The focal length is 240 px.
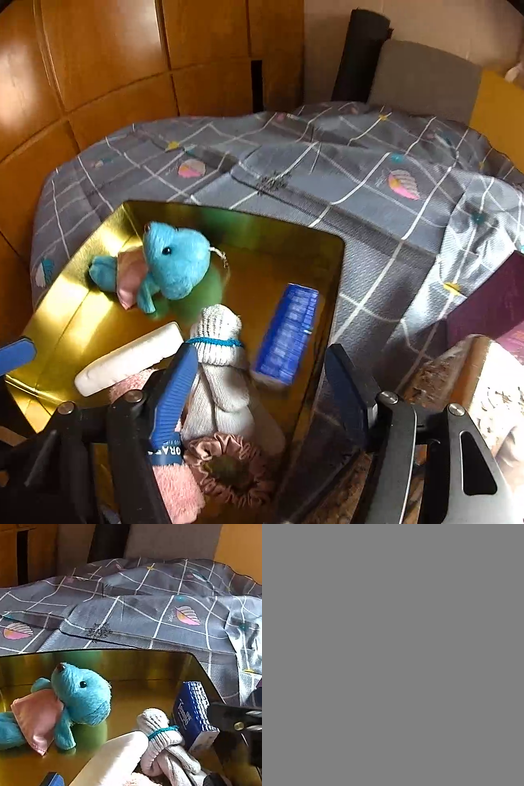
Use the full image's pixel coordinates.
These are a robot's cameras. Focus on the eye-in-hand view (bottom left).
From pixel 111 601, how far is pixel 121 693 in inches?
9.91

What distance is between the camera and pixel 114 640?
0.431 m

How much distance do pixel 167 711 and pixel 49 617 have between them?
29.3cm

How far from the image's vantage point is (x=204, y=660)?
15.97 inches

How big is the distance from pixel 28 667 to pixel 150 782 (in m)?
0.213

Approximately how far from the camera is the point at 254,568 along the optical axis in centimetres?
88.8

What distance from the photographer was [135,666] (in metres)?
0.330

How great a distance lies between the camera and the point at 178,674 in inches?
13.57

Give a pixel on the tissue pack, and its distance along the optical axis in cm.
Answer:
[193, 715], 23.9 cm

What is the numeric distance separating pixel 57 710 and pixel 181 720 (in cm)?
13.8

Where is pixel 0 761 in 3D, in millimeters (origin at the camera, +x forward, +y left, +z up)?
(214, 144, -108)

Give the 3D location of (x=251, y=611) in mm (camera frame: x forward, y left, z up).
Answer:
(645, -353, 147)

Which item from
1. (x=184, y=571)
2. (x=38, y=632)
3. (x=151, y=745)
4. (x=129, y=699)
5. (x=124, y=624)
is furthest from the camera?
(x=184, y=571)

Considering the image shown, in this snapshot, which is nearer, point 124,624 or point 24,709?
point 24,709

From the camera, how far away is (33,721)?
9.22 inches

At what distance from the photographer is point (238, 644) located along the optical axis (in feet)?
1.642

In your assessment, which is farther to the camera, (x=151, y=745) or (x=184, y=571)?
(x=184, y=571)

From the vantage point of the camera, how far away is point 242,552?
88.7cm

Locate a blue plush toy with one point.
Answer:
(64, 708)
